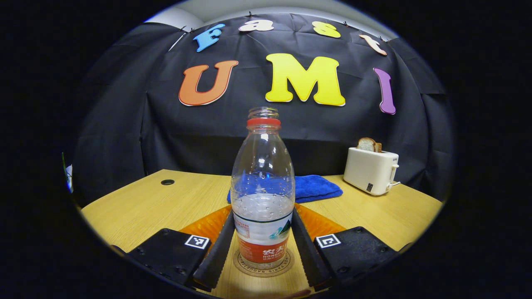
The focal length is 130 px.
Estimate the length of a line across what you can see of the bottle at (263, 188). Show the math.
Real span: about 5.3 cm
Edges: (230, 188), (294, 188)
Span in pixels = 294 - 230 = 64 px
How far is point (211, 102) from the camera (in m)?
0.461
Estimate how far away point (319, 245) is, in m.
0.056
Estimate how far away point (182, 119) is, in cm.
46.5
